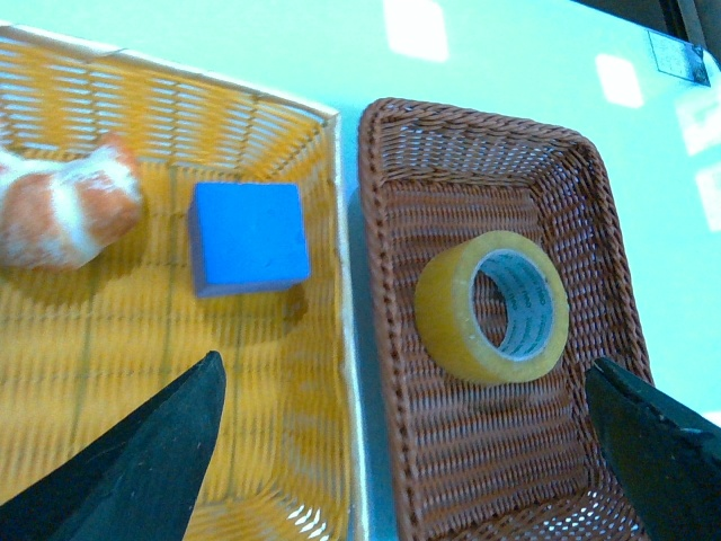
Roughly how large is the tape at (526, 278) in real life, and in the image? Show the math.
Real size ~ 11.9 cm
Edges: (422, 341), (562, 285)
Size in pixels = sqrt((562 - 422)**2 + (341 - 285)**2) = 151 px
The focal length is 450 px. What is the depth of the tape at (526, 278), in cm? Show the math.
Distance = focal length * real size / size in pixels = 450 * 11.9 / 151 = 35.5 cm
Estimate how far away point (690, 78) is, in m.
0.651
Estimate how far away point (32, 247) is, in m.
0.223
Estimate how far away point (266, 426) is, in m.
0.287
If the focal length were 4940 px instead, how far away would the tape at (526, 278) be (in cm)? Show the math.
Distance = focal length * real size / size in pixels = 4940 * 11.9 / 151 = 389.3 cm
